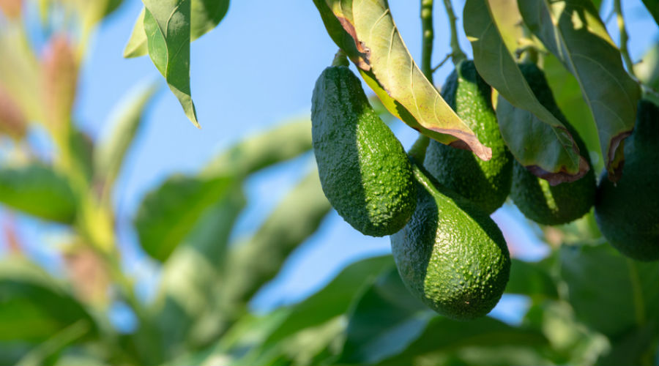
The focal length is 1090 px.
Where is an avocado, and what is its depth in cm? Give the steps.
Position in the image: (359, 157)
Edges: (324, 70), (389, 234)
Size in the image = sqrt((389 - 324)^2 + (234 - 70)^2) = 176 px
Real size: about 10.3 cm
Distance from the camera = focal length * real size / size in the image = 1090 * 10.3 / 176 = 63.8 cm
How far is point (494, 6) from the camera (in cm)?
68.1
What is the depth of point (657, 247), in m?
0.694
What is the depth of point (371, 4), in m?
0.634
